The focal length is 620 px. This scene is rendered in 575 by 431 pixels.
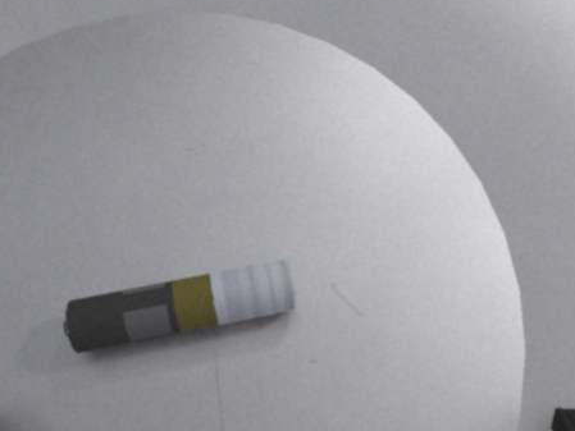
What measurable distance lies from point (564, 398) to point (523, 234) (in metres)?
0.035

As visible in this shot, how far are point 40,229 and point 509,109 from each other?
0.110 meters

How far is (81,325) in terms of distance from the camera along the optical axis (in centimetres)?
11.8

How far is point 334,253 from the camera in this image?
0.136m

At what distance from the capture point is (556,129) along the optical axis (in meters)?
0.141

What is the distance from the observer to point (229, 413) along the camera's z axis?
12.3cm

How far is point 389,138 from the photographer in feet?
0.480

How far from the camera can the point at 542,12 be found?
14.8 cm

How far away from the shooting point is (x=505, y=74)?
0.147 meters

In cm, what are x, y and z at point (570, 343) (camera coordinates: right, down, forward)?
(5.8, 2.6, 12.7)

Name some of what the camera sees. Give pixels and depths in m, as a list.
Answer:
- plate (323, 134): 0.146 m
- battery (179, 306): 0.120 m

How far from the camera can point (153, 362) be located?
4.97 inches

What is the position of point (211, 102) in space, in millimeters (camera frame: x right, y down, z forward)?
(-18, -27, 149)
